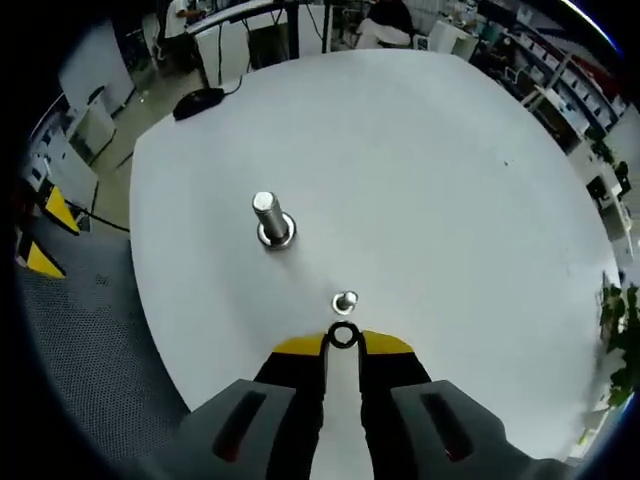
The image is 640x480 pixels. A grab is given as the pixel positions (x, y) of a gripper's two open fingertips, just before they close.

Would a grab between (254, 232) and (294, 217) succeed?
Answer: Yes

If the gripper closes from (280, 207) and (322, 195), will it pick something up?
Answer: No

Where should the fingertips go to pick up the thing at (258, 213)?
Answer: [[249, 230], [294, 207]]

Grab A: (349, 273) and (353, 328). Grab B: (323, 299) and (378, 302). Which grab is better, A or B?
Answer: A

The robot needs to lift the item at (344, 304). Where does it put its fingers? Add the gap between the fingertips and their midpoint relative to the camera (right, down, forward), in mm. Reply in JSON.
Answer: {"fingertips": [[334, 335], [357, 269]], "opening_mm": 64, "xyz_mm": [11, 56, 184]}

